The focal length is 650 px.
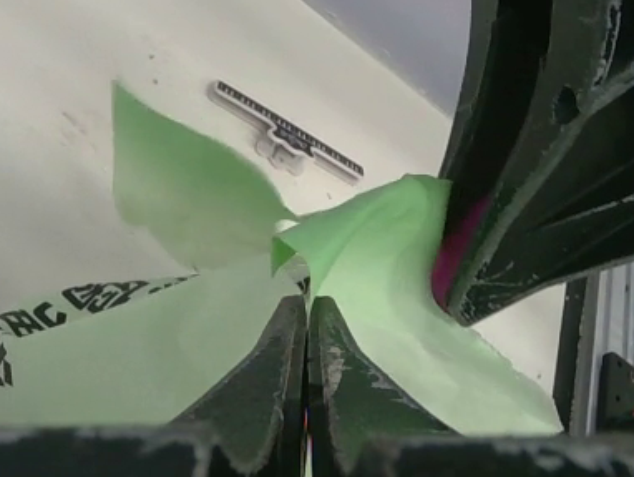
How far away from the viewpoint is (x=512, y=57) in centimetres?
18.3

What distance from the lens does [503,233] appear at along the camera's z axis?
18.2cm

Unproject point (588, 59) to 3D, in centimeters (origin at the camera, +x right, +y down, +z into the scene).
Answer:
(6.0, -4.0, 14.3)

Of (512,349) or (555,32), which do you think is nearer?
(555,32)

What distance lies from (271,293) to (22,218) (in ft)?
0.939

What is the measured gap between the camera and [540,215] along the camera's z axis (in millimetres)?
181

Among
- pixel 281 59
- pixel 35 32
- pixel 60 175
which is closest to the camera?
pixel 60 175

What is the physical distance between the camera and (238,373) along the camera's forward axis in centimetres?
9.9

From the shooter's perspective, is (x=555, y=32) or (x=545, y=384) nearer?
(x=555, y=32)

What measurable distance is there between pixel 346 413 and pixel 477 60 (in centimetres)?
13.9

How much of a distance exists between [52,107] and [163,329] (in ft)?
1.021

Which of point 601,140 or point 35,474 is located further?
point 601,140

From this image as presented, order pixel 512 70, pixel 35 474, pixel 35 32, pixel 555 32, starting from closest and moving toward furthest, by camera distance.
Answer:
pixel 35 474
pixel 555 32
pixel 512 70
pixel 35 32

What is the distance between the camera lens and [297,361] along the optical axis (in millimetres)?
106

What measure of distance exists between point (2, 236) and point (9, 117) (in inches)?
3.39

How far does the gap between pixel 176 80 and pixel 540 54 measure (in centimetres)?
37.8

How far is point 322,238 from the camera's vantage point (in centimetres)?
16.9

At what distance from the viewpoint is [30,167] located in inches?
16.39

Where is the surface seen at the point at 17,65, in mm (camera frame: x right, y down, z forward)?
(-206, -119, 440)

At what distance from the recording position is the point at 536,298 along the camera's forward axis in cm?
64.1

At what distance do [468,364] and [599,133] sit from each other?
0.283 feet

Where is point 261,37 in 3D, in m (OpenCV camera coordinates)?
(-0.050, -0.182, 0.582)

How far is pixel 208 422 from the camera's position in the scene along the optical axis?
7.9 cm
